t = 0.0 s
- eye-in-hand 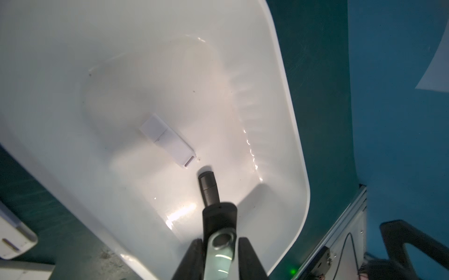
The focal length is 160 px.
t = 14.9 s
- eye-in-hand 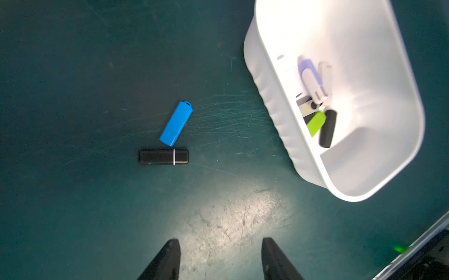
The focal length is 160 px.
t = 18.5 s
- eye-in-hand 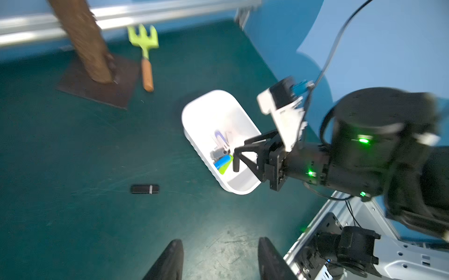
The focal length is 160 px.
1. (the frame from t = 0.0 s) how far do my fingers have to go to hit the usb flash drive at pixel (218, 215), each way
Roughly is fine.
Left: 0 cm, up: 2 cm, back: 0 cm
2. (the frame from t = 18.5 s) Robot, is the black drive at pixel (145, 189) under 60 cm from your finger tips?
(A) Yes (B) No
A
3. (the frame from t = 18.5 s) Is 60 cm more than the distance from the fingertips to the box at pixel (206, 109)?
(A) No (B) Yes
B
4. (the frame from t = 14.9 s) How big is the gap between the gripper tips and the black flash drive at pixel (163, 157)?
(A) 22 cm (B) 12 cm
B
